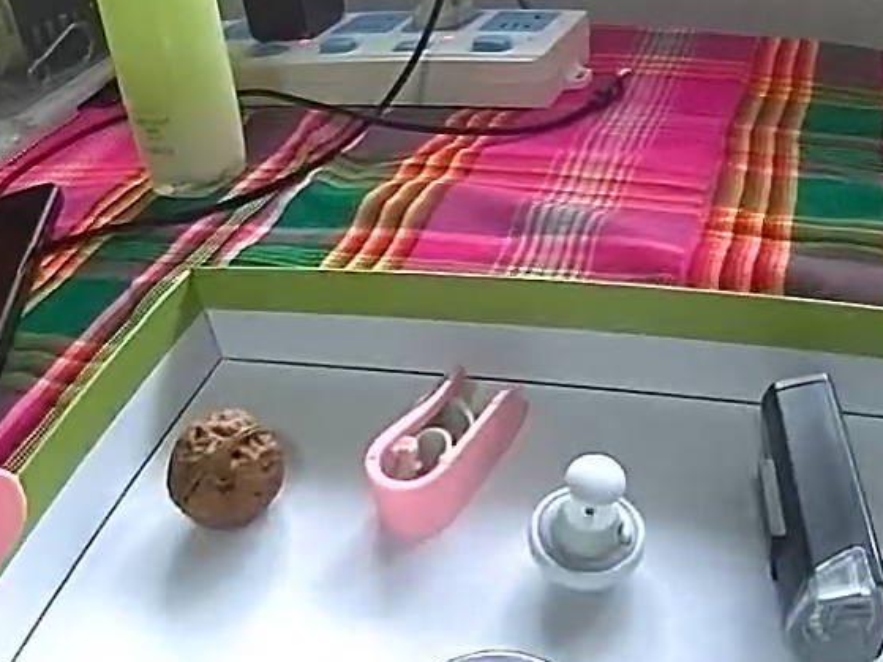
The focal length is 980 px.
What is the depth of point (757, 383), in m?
0.248
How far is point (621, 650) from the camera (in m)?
0.205
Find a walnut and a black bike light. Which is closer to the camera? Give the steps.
Walnut: at (228, 468), depth ≈ 23.2 cm
Black bike light: at (823, 520), depth ≈ 19.0 cm
Depths: 19.0 < 23.2
Answer: black bike light
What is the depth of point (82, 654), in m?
0.220
